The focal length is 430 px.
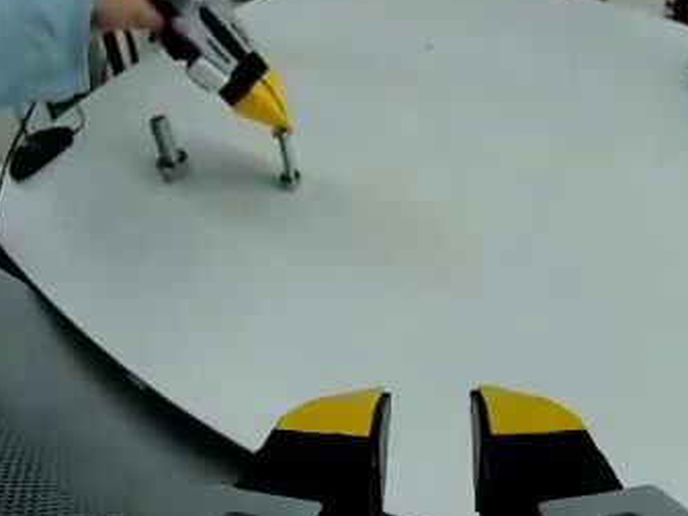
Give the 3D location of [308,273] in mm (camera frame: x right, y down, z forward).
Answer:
(-28, 12, 336)

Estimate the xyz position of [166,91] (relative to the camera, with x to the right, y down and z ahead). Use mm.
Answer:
(-275, -237, 578)

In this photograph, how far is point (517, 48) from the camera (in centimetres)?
59.8

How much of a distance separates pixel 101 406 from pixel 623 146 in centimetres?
57.0

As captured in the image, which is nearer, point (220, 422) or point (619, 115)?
point (220, 422)

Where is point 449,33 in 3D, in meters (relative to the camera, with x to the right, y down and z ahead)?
(0.170, -0.376, 0.643)

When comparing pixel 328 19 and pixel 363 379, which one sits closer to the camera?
pixel 363 379

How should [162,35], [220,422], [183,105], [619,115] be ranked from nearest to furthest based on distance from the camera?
[220,422] → [162,35] → [619,115] → [183,105]

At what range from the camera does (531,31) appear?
0.65 m

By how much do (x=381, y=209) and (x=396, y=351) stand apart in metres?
0.14

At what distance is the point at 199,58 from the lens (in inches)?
11.44

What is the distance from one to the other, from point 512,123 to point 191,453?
45.3cm

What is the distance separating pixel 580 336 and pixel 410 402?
0.426 ft

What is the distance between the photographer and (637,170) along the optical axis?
381mm

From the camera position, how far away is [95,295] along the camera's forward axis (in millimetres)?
335

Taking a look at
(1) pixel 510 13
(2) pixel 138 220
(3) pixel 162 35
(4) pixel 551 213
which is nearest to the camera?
(3) pixel 162 35

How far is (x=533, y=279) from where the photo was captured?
0.31 m

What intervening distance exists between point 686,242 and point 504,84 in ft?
1.05

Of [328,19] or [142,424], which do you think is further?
[328,19]

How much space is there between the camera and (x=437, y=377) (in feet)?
0.89

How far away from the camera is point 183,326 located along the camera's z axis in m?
0.31

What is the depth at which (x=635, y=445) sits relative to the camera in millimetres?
213

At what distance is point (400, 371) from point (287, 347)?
0.08m
